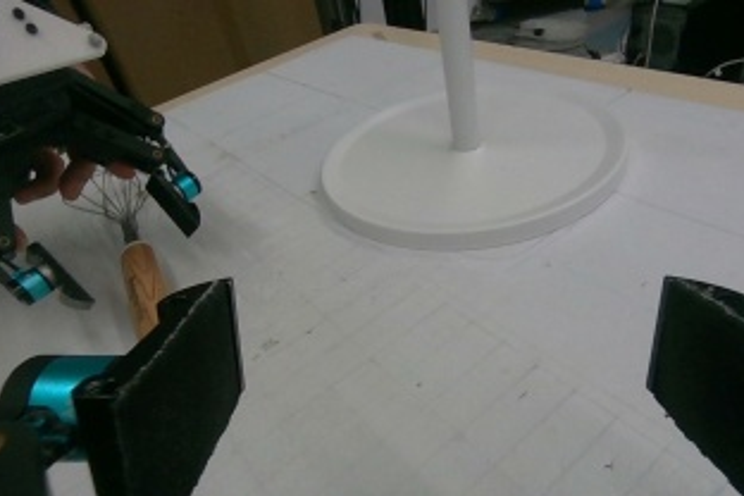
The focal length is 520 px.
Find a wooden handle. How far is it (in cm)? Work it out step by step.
Position in the image: (139, 268)
Endpoints: (128, 291), (165, 284)
Span in pixels = sqrt((165 - 128)**2 + (291 - 284)**2) = 38 px
Physical span ~ 2.0 cm
Depth = focal length * physical span / span in pixels = 520 * 2.0 / 38 = 27.4 cm
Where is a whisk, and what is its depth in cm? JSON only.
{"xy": [115, 196], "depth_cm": 42.8}
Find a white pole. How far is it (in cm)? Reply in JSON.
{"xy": [459, 96], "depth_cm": 33.4}
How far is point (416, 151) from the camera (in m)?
0.368
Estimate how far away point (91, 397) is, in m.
0.062
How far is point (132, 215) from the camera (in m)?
0.395
